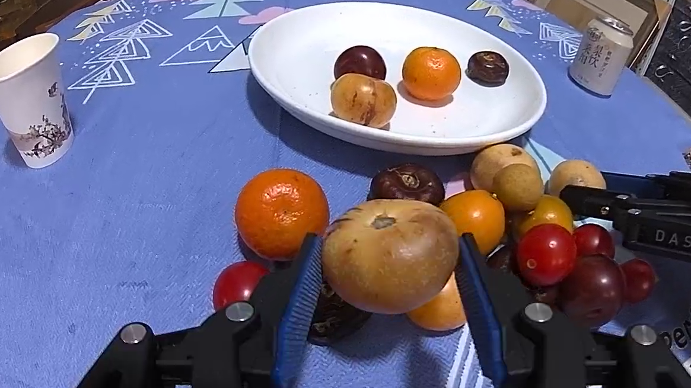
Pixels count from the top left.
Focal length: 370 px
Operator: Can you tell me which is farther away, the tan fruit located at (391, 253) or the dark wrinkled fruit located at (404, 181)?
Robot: The dark wrinkled fruit.
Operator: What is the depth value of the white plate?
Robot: About 12.6 inches.
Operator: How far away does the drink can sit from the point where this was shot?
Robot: About 14.1 inches.
